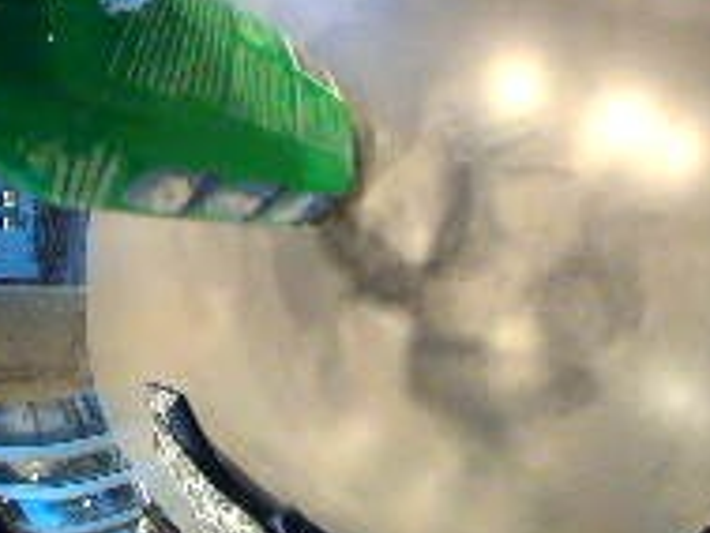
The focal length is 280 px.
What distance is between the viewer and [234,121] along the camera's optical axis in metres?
0.073

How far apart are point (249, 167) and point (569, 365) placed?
145 mm

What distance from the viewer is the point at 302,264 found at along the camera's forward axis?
16.6 cm

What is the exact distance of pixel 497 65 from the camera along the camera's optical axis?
100 mm

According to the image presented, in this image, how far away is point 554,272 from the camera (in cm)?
9.9

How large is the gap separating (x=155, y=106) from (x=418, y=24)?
14.4cm

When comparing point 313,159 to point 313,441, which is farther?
point 313,441

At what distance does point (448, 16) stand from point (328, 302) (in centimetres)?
17.2

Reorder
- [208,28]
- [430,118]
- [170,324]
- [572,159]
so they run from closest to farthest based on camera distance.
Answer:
1. [208,28]
2. [572,159]
3. [430,118]
4. [170,324]

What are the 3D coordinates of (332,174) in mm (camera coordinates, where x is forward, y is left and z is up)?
(119, 11, 39)

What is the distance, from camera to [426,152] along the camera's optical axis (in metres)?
0.123

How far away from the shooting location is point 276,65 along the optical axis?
0.086 m

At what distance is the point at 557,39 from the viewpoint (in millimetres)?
82

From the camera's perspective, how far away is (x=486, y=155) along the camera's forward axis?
0.357 feet

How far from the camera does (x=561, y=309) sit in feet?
0.323

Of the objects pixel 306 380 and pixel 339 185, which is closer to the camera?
pixel 339 185

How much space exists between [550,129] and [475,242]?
0.199 ft

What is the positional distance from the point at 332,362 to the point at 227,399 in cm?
12.6

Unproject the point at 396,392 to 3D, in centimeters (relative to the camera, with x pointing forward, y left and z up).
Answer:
(14.1, -1.9, -6.5)

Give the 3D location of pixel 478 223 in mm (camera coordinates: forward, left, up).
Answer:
(114, -53, 18)

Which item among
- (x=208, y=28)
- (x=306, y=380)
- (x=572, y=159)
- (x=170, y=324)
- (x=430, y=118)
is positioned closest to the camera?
(x=208, y=28)

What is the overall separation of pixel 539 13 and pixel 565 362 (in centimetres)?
17.0
